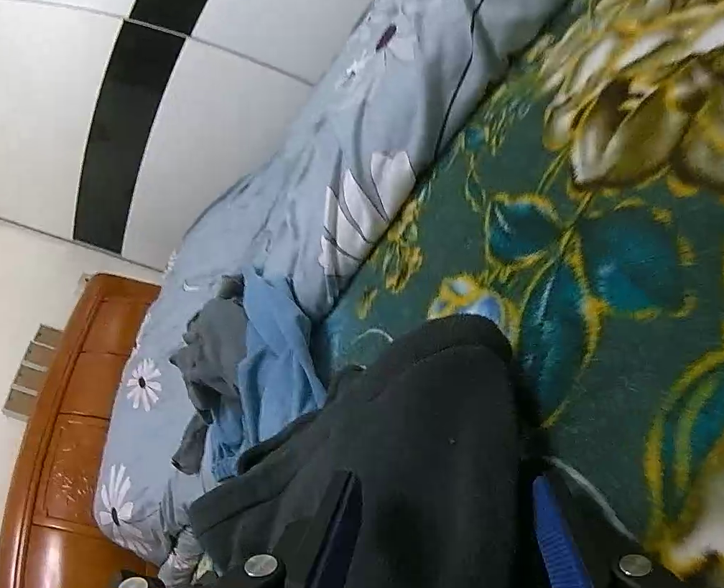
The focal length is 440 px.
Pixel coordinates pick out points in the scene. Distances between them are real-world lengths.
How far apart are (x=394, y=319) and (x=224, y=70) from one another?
4.903 ft

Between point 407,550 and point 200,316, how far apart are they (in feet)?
1.484

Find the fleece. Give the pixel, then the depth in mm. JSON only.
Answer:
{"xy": [432, 521], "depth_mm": 117}

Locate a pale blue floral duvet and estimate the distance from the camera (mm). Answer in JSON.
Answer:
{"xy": [388, 113], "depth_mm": 304}

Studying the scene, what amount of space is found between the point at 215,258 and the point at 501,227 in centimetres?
117.7

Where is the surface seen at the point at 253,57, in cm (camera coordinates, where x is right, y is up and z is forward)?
(-41.2, 83.8, 137.7)

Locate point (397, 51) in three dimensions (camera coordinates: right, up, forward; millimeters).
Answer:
(19, 192, 312)

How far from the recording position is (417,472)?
5.11 inches

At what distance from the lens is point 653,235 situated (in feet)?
0.388

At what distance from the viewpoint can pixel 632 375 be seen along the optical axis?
0.110m

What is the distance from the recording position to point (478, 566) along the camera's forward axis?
10.1cm

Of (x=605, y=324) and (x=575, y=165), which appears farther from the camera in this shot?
(x=575, y=165)

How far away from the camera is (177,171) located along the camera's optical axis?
1.650 m

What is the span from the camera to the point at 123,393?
1099 mm

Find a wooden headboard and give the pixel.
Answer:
[58, 486]

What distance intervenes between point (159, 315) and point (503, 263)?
4.073 ft

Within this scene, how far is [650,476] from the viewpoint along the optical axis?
91 millimetres

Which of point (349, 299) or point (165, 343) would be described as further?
point (165, 343)

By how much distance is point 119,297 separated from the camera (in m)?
1.594

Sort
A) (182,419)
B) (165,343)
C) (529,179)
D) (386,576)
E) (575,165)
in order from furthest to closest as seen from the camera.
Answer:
1. (165,343)
2. (182,419)
3. (529,179)
4. (575,165)
5. (386,576)
